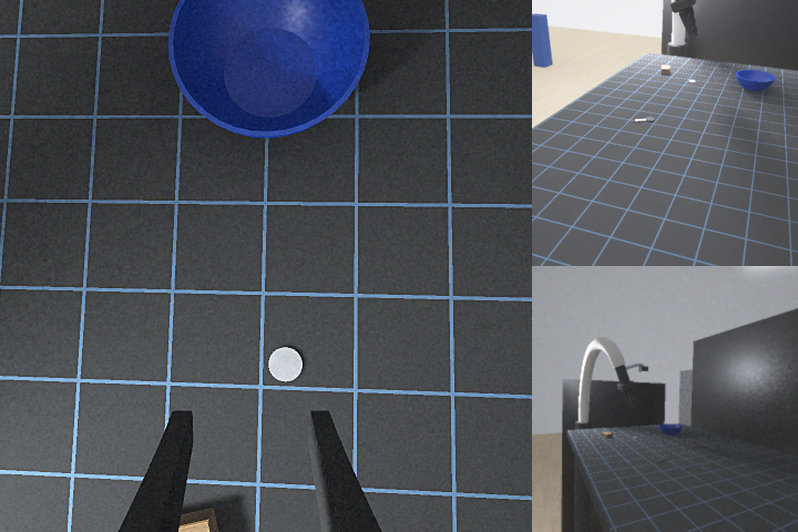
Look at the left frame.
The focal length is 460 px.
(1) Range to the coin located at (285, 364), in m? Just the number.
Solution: 0.28
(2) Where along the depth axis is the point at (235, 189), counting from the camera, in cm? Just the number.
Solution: 30
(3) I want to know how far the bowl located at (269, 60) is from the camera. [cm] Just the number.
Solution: 30
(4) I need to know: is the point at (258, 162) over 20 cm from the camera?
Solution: yes
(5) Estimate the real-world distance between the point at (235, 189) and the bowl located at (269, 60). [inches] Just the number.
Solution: 3
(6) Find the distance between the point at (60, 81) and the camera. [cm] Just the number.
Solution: 31
